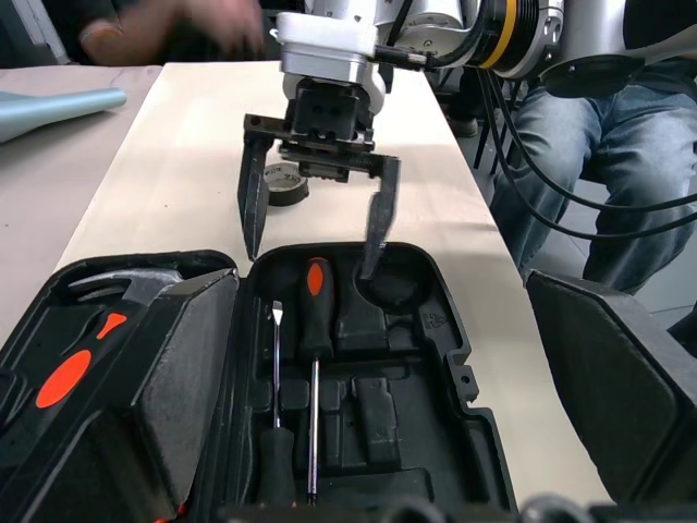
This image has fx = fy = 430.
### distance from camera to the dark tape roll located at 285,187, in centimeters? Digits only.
41.2

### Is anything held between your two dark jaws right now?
No, nothing is gripped between my jaws.

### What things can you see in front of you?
I can see an open black tool case with two screwdrivers and a hammer, a roll of tape, another robot arm with a gripper, a table and people nearby.

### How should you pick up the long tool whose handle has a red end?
Grip it firmly around its thick handle and lift it straight up out of its slot, keeping the metal shaft clear of people.

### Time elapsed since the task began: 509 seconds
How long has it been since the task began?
509 seconds

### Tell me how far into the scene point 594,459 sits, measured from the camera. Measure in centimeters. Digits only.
7.6

